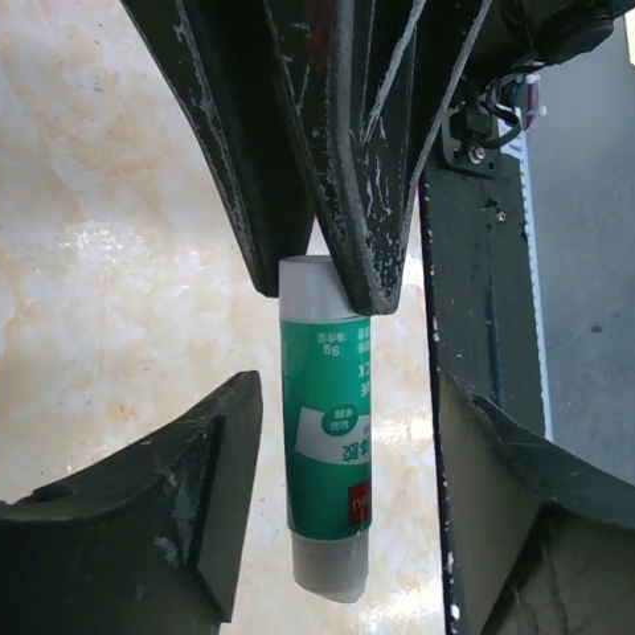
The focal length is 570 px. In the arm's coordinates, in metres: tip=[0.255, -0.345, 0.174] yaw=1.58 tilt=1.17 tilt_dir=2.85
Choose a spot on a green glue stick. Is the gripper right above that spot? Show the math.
Green glue stick: pixel (327, 343)
Where the gripper would land: (157, 413)
Offset right in the picture ≈ -0.025 m (measured parallel to the ground, though from here the point appears right of the landing spot)
Offset up in the picture ≈ 0.006 m
Picture right, in the arm's axes = (cos(yaw), sin(yaw)) = (cos(1.58), sin(1.58)) = (-0.009, 1.000)
Picture up, in the arm's axes = (-sin(yaw), cos(yaw)) = (-1.000, -0.009)
Move = offset right × picture right + offset up × picture up = -0.025 × (-0.009, 1.000) + 0.006 × (-1.000, -0.009) = (-0.006, -0.025) m
Goal = tip + move = (0.255, -0.345) + (-0.006, -0.025) = (0.249, -0.370) m
Distance to move = √((-0.006)² + (-0.025)²) = 0.026 m
Lined up (within 0.02 m)? 0.026 ≥ 0.02, so no
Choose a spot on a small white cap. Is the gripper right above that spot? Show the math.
Small white cap: pixel (331, 561)
Where the gripper would land: (157, 413)
Offset right in the picture ≈ -0.013 m (measured parallel to the ground, though from here the point appears right of the landing spot)
Offset up in the picture ≈ -0.038 m
Picture right, in the arm's axes = (cos(yaw), sin(yaw)) = (cos(1.58), sin(1.58)) = (-0.009, 1.000)
Picture up, in the arm's axes = (-sin(yaw), cos(yaw)) = (-1.000, -0.009)
Move = offset right × picture right + offset up × picture up = -0.013 × (-0.009, 1.000) + (-0.038) × (-1.000, -0.009) = (0.038, -0.013) m
Goal = tip + move = (0.255, -0.345) + (0.038, -0.013) = (0.293, -0.358) m
Distance to move = √(0.038² + (-0.013)²) = 0.040 m
Lined up (within 0.02 m)? 0.040 ≥ 0.02, so no
